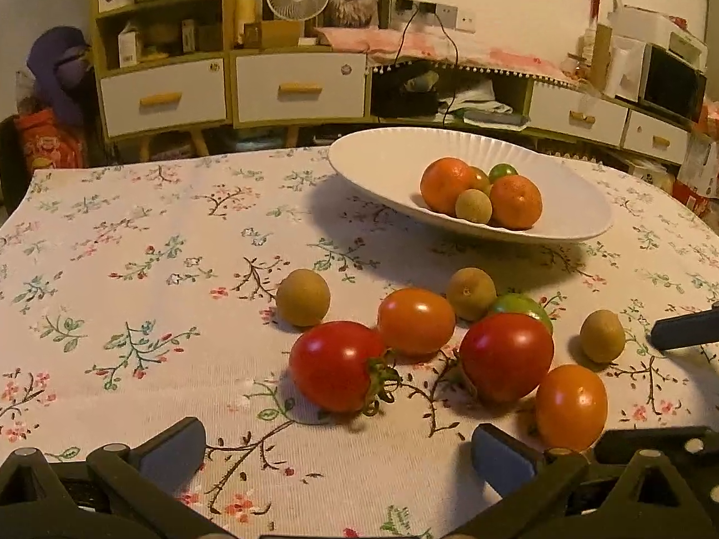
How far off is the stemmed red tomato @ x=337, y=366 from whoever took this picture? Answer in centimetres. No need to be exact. Around 15 cm.
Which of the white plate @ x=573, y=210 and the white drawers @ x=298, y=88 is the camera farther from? My answer is the white drawers.
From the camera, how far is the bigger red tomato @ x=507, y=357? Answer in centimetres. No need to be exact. About 15 cm.
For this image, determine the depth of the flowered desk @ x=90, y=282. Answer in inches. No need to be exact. Roughly 9 in.
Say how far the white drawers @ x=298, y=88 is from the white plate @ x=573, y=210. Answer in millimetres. About 974 mm apart.
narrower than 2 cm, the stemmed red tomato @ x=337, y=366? No.
